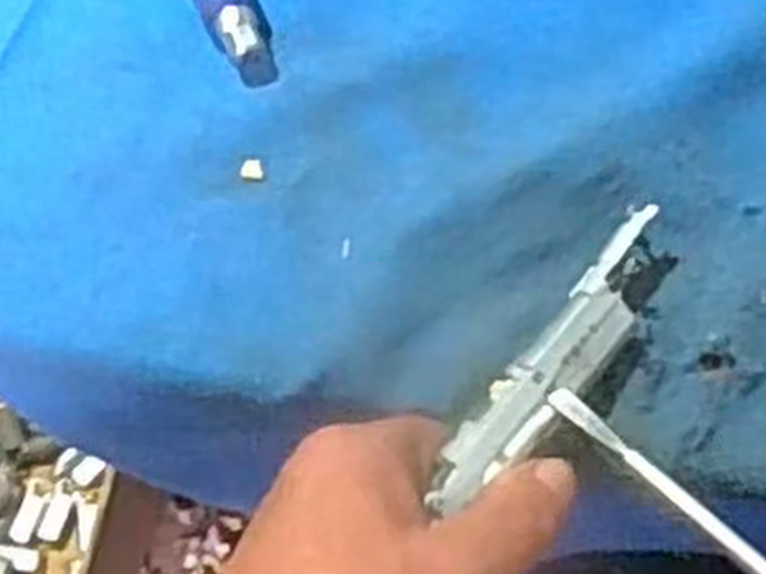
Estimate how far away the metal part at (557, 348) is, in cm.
36.2
